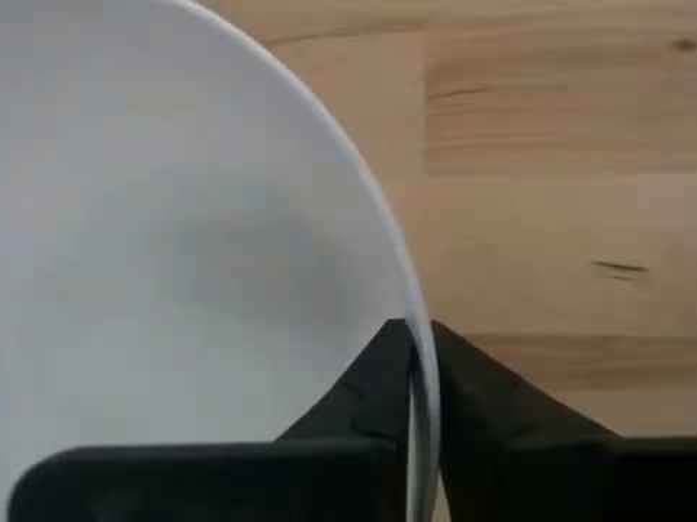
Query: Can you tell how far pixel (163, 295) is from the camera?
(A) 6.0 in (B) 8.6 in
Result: (A)
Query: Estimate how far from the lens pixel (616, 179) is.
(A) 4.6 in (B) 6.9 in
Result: (A)
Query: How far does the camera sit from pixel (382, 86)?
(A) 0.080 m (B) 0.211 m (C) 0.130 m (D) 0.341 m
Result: (C)
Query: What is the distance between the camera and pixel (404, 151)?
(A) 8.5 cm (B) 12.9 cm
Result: (B)
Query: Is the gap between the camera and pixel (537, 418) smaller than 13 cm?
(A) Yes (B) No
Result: (A)
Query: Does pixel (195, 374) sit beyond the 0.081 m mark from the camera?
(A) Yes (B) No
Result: (A)
